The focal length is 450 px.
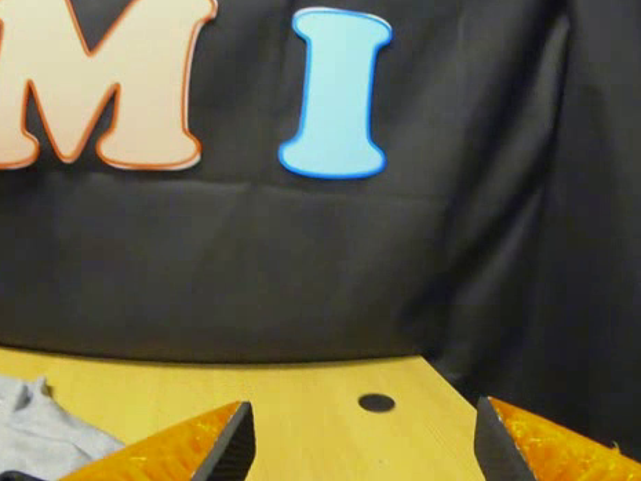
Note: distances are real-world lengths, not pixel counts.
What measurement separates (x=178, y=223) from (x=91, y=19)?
0.392 m

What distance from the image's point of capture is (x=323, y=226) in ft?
2.300

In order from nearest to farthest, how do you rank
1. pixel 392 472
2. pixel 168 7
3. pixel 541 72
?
pixel 392 472 → pixel 168 7 → pixel 541 72

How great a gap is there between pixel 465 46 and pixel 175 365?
2.678 feet

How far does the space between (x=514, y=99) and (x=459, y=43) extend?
16.7 centimetres

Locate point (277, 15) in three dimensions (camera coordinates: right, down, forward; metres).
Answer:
(-0.078, -0.403, 0.620)

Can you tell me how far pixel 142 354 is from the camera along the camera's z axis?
674 millimetres

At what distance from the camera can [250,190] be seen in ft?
2.186

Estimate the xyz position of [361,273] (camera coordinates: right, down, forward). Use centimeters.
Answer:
(6.8, 6.3, 72.8)

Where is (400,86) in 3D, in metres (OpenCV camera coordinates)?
(0.132, -0.297, 0.699)

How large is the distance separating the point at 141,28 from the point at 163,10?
47 millimetres

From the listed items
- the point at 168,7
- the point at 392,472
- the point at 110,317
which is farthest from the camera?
the point at 110,317

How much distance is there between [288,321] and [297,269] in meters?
0.102

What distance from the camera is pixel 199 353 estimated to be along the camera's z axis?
697mm

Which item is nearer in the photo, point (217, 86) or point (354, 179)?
point (217, 86)

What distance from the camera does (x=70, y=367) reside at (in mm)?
608

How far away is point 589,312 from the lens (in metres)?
0.707

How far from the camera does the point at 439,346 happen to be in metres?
0.811

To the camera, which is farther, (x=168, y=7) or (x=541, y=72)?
(x=541, y=72)

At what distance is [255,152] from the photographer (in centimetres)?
65.8

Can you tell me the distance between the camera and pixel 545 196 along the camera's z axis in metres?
0.814

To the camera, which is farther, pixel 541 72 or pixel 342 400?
pixel 541 72

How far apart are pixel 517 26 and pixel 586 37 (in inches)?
6.42
